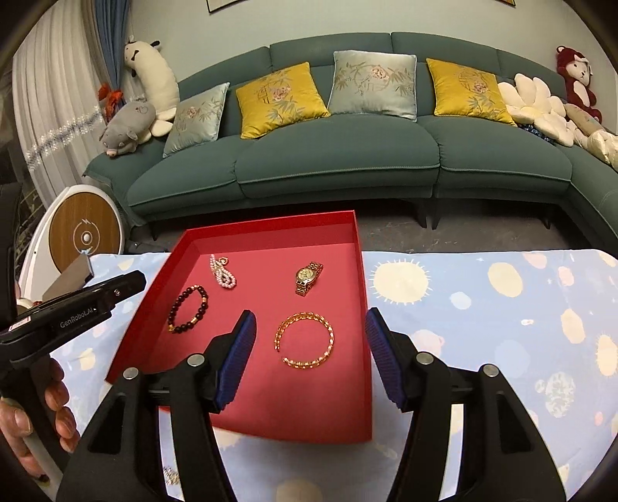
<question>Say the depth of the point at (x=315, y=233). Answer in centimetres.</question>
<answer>30.2 cm</answer>
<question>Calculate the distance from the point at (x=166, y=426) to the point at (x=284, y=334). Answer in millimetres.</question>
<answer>161 mm</answer>
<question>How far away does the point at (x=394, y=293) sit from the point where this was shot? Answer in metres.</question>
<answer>0.233 m</answer>
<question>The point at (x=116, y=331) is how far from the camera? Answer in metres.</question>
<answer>0.249 m</answer>
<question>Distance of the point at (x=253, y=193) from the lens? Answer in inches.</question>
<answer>32.8 in</answer>
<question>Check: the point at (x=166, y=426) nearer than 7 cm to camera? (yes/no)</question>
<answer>No</answer>
